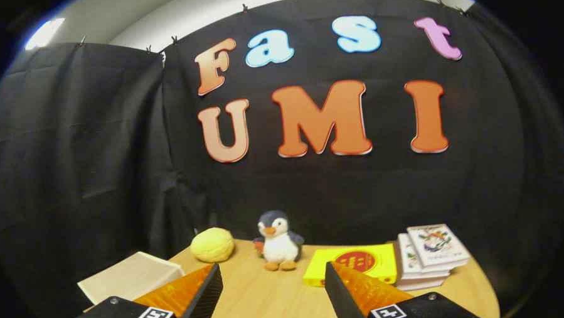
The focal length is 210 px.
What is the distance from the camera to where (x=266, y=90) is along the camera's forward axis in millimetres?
903

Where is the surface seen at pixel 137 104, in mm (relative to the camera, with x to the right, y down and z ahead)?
(-930, -444, 1069)

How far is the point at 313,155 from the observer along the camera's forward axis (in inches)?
33.68

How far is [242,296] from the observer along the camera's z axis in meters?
0.466

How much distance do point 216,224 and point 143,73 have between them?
1338 millimetres

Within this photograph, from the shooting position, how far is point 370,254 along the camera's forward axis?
0.507m

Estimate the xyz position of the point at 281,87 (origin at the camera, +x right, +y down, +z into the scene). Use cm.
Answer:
(0.0, -36.7, 87.2)

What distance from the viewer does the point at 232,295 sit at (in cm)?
47.5

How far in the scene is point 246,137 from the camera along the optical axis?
989 mm

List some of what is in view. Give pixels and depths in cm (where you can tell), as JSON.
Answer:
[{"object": "yellow plush ball", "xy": [212, 244], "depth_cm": 69.2}, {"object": "yellow flat box", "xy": [351, 263]}, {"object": "table", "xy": [273, 299], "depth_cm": 44.2}, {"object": "penguin toy", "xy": [277, 241], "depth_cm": 61.9}]

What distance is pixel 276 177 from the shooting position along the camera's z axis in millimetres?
947

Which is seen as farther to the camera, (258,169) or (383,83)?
(258,169)

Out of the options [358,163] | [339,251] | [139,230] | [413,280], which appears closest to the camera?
[413,280]

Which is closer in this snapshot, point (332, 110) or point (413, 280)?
point (413, 280)

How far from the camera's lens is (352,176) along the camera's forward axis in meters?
0.794

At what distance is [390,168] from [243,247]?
0.685 meters

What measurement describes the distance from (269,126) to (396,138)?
0.545 meters

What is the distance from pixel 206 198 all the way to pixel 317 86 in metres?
0.971
